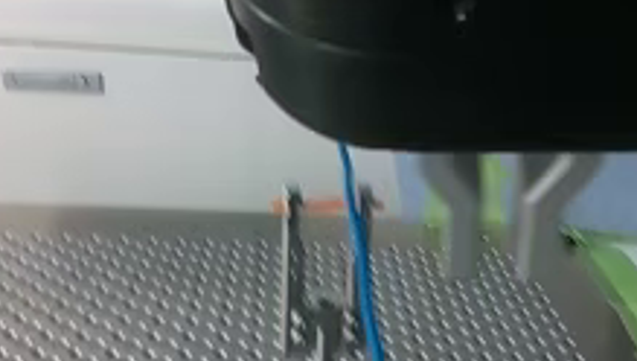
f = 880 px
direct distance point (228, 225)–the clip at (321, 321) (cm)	39
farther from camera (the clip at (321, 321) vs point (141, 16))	point (141, 16)
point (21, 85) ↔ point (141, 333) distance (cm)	70
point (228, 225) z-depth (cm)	71
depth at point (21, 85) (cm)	116
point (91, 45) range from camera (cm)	115
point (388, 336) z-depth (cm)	55
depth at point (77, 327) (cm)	55
